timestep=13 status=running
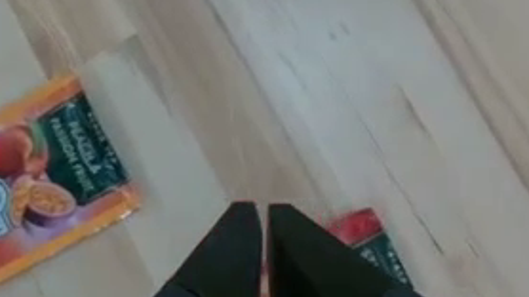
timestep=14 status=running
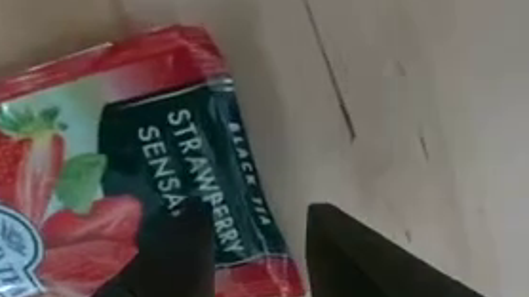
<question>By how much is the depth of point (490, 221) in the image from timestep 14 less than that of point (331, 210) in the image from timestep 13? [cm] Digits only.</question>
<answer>13.6</answer>
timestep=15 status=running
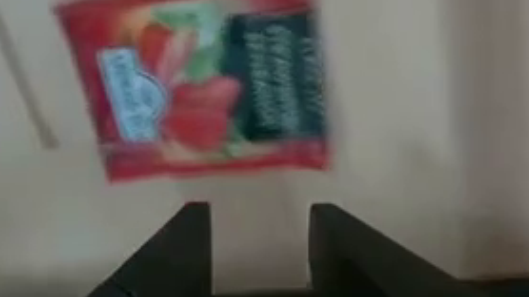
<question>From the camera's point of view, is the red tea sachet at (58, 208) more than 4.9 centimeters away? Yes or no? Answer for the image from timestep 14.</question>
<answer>Yes.</answer>
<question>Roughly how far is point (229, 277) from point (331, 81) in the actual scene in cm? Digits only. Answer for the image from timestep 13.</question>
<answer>20.0</answer>
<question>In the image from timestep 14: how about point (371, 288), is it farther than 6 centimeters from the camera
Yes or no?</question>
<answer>Yes.</answer>
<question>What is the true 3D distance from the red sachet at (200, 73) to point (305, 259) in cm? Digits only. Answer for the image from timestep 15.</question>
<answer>8.0</answer>
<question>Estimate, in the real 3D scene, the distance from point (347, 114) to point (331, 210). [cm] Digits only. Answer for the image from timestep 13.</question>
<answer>4.1</answer>
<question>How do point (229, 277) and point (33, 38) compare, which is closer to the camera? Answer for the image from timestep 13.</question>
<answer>point (229, 277)</answer>
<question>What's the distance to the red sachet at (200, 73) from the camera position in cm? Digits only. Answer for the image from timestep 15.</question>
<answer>18.7</answer>
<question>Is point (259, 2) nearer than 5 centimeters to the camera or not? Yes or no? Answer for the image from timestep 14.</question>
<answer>No.</answer>
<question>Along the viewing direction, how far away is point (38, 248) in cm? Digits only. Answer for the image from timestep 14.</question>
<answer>12.6</answer>
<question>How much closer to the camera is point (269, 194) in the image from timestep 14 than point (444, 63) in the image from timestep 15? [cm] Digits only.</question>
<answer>5.6</answer>
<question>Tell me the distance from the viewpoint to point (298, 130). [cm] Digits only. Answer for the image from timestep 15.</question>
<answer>19.5</answer>
